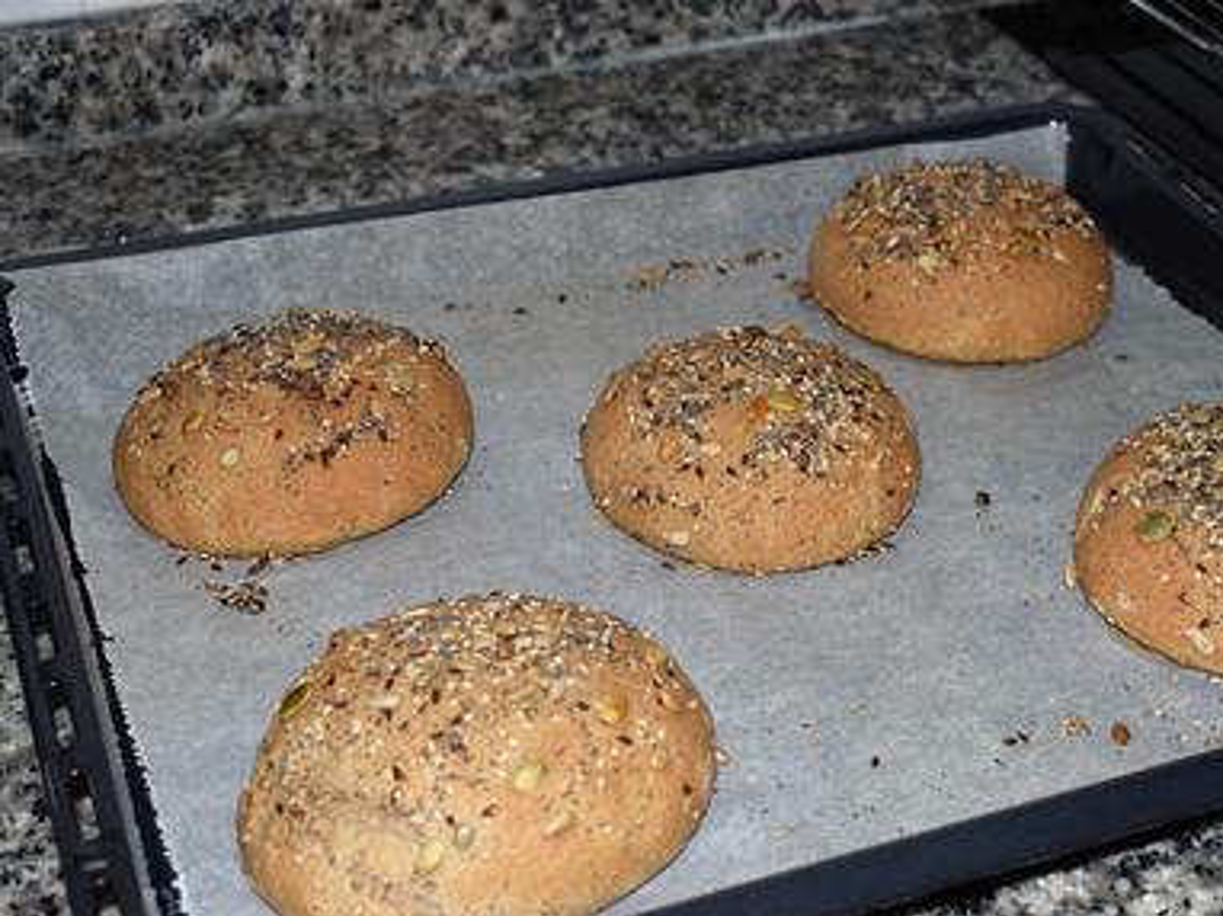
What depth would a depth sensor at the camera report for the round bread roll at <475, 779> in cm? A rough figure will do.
70 centimetres
